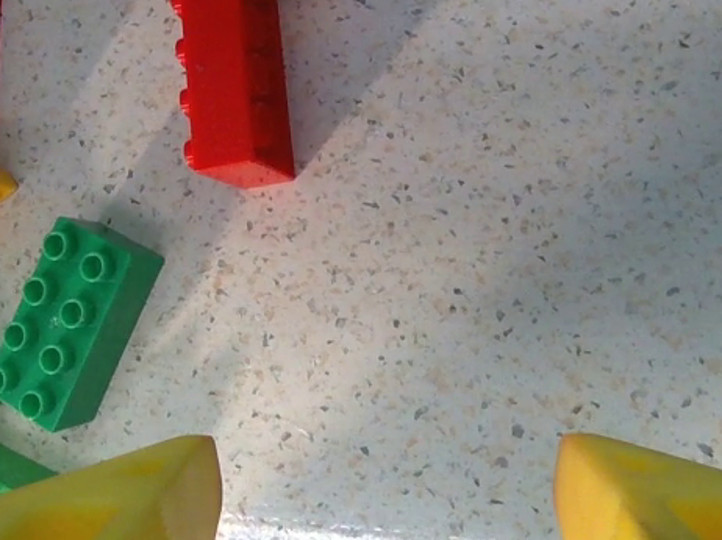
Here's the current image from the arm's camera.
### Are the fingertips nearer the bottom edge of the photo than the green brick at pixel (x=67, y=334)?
yes

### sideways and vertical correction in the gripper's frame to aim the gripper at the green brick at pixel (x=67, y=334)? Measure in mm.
left: 101 mm / down: 41 mm

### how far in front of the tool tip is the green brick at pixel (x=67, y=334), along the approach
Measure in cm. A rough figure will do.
approximately 9 cm

